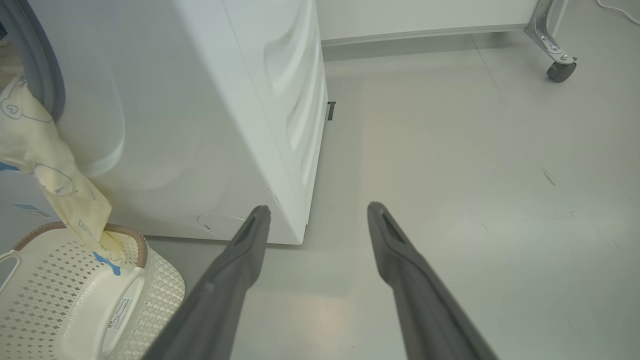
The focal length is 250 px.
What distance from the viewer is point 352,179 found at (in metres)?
0.52

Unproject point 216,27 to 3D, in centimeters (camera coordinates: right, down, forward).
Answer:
(-7.8, -11.2, 17.5)

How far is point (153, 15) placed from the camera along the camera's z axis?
0.476ft

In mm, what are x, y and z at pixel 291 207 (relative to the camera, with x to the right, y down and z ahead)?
(-45, 42, 364)

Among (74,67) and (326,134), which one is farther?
(326,134)

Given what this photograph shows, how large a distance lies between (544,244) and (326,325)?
0.39 metres

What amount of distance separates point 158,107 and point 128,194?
217 mm

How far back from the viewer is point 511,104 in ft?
1.94

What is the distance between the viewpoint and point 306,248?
449mm

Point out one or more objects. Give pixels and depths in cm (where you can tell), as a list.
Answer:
- basket [144, 253]: 33.1 cm
- thin white cable [619, 10]
- washer [200, 100]: 19.5 cm
- dark caster wheel [559, 71]: 59.0 cm
- smooth pale grey floor [500, 150]: 51.8 cm
- low white panel [425, 15]: 63.6 cm

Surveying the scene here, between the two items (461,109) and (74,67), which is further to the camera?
(461,109)

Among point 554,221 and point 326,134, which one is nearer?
point 554,221

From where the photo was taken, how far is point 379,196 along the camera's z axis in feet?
1.61

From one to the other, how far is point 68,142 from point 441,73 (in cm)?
81.4

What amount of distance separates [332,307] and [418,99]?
544mm

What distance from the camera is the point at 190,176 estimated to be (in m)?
0.29

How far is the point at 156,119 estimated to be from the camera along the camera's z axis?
216 mm

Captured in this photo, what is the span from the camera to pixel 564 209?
1.402 ft
